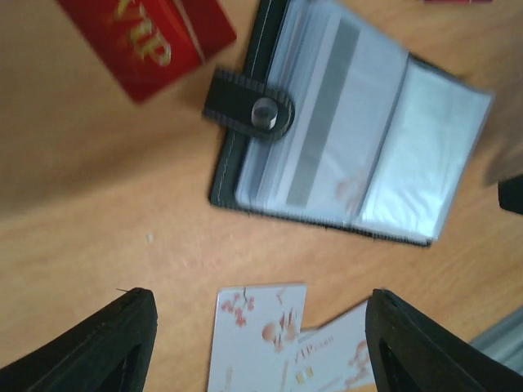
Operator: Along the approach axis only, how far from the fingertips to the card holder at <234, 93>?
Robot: 0.056 m
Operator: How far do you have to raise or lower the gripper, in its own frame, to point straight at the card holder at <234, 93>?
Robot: up: 0.053 m
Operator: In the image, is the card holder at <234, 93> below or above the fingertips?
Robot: above
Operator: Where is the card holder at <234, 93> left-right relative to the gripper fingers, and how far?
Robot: left: 0.011 m
